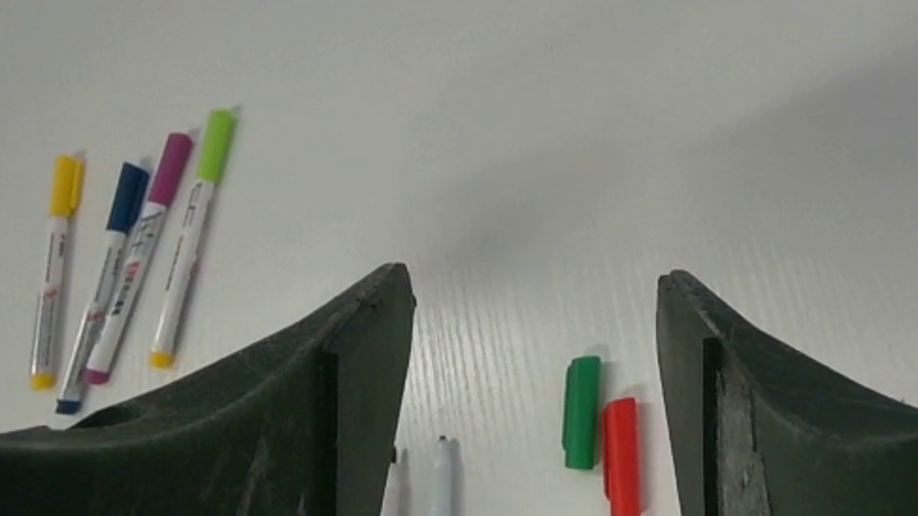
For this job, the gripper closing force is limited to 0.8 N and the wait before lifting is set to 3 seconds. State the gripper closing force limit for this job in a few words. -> 0.8 N
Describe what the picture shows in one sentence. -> Two dark gripper fingers are over a pale surface with several coloured markers and caps lying on it.
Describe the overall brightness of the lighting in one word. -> Dim
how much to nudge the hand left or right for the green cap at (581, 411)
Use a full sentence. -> The side-to-side move that centers the gripper on the green cap at (581, 411) is 1.0 cm right.
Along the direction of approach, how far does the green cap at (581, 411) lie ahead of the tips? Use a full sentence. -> Measured along the approach axis, the fingertips are short of the green cap at (581, 411) by 3.2 cm.
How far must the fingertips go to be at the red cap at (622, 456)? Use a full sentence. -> The distance separating the red cap at (622, 456) from the fingertips is 14.4 cm.
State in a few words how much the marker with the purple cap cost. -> Can't tell from the photo
